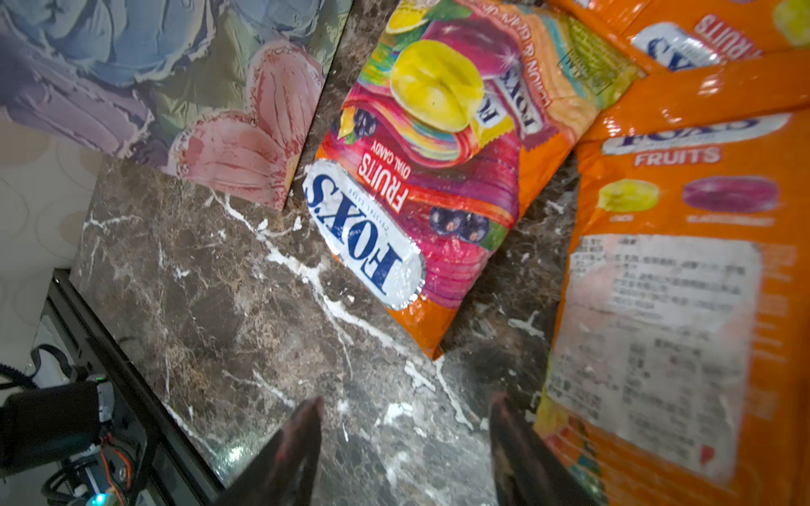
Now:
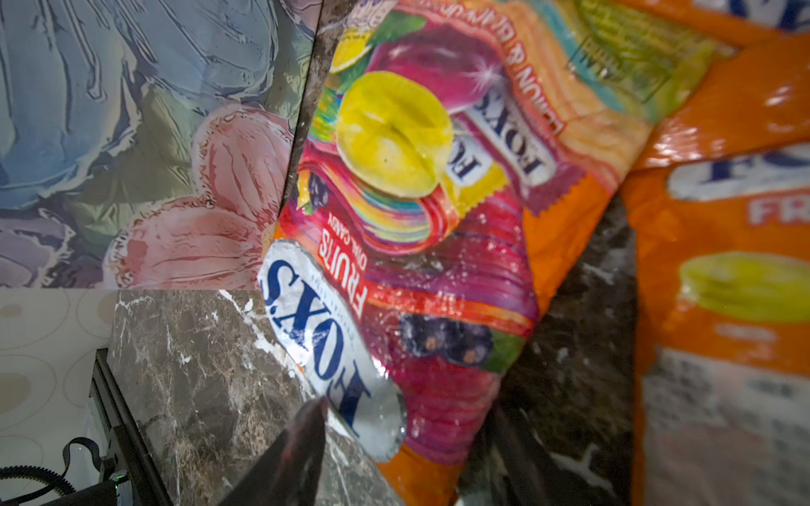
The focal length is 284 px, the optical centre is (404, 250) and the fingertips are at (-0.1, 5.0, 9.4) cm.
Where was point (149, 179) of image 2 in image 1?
[214, 87]
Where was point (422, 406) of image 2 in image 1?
[437, 268]
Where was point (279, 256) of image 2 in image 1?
[323, 171]
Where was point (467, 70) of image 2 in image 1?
[498, 53]
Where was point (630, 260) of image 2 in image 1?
[575, 198]
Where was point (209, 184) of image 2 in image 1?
[256, 105]
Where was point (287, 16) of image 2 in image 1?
out of view
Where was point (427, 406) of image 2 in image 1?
[440, 269]
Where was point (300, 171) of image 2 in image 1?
[346, 107]
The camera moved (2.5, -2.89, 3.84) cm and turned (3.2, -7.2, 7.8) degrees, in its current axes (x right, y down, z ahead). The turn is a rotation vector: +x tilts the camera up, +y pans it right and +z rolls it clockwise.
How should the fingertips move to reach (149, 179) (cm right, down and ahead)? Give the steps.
Match in image 1: (214, 87)
Lens distortion: small
With the camera's turn undone = (214, 87) rotated by (-3.2, 7.2, -7.8) degrees = (249, 140)
Parallax in x = 249 - 149 = 100 px
Pixels from centre = 249 - 404 = -155 px
Depth = (focal length · move right - pixels from centre · move ahead) / parallax = (284 · 2.5 - (-155) · 3.84) / 100 = (710 - (-595.2)) / 100 = 1305.2 / 100 = 13.1 cm
Right of the camera ≈ -11.8 cm
Down from the camera ≈ -3.1 cm
Offset = (right, down, depth) - fingertips = (-11.8, -3.1, 13.1) - (-0.1, 5.0, 9.4) = (-11.7, -8.1, 3.7) cm
Would the fingertips close on that exact spot? no
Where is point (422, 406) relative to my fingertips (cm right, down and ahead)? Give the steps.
Match in image 1: (437, 268)
Lens distortion: small
With the camera's turn undone = (437, 268) rotated by (-3.2, 7.2, -7.8) degrees = (477, 277)
Parallax in y = 277 - 406 = -129 px
Pixels from centre = 277 - 250 = 27 px
Depth = (focal length · move down - pixels from centre · move ahead) / parallax = (284 · (-2.89) - 27 · 3.84) / (-129) = (-820.76 - 103.68) / (-129) = -924.44 / (-129) = 7.2 cm
Right of the camera ≈ 0.5 cm
Down from the camera ≈ 3.7 cm
Offset = (right, down, depth) - fingertips = (0.5, 3.7, 7.2) - (-0.1, 5.0, 9.4) = (0.6, -1.3, -2.2) cm
Would the fingertips close on that exact spot? no
